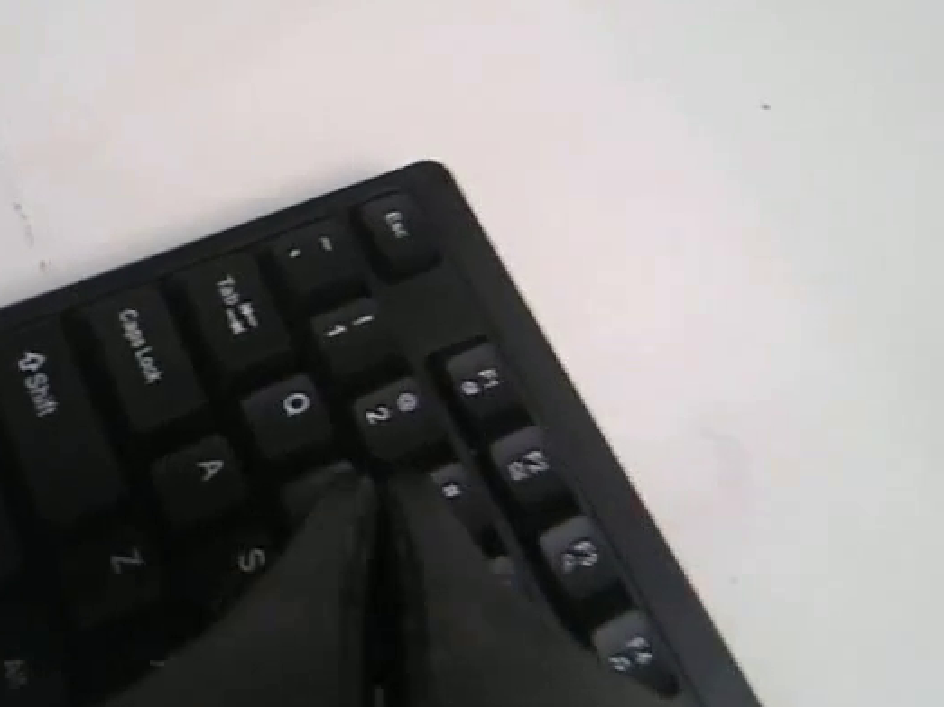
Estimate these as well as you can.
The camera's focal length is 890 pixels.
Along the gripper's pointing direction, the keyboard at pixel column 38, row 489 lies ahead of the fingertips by 1.3 in.
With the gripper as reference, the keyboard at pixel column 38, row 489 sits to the left.
